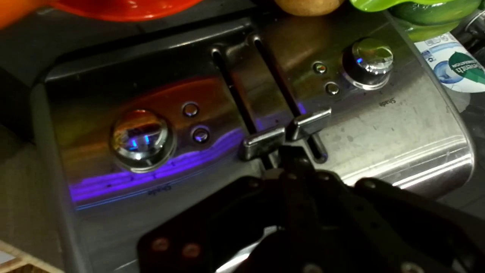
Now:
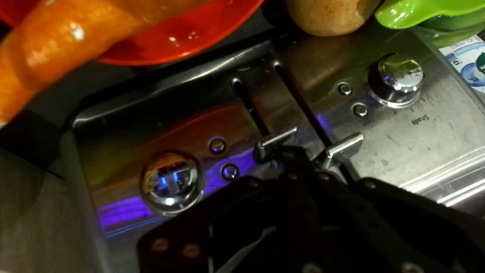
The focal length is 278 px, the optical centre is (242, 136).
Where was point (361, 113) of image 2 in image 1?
[333, 92]
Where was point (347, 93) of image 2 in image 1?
[321, 72]
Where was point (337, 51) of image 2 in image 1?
[316, 32]
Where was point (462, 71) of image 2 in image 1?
[435, 67]
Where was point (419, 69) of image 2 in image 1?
[390, 55]
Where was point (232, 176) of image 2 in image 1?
[203, 139]
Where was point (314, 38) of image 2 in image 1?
[294, 17]
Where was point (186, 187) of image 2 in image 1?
[154, 144]
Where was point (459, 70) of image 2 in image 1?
[432, 67]
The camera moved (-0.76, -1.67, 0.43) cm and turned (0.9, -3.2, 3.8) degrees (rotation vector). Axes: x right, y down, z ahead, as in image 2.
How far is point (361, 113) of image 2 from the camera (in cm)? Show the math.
Same point in image 1: (333, 92)
Lens distortion: small
With the camera's turn undone = (333, 92) rotated by (-0.9, 3.2, -3.8) degrees = (347, 89)
Disparity in y = 89 - 113 = -24 px
Pixels from centre = 89 - 136 = -47 px
Depth = (focal length * move down - pixels from centre * move ahead) / disparity = (278 * (-1.67) - (-47) * 0.43) / (-24) = (-464.26 - (-20.21)) / (-24) = -444.05 / (-24) = 18.5 cm
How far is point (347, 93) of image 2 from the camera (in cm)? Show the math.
Same point in image 1: (321, 72)
Lens distortion: small
With the camera's turn undone = (321, 72) rotated by (-0.9, 3.2, -3.8) degrees = (333, 70)
Disparity in y = 70 - 93 = -23 px
Pixels from centre = 70 - 136 = -66 px
Depth = (focal length * move down - pixels from centre * move ahead) / disparity = (278 * (-1.67) - (-66) * 0.43) / (-23) = (-464.26 - (-28.38)) / (-23) = -435.88 / (-23) = 19.0 cm
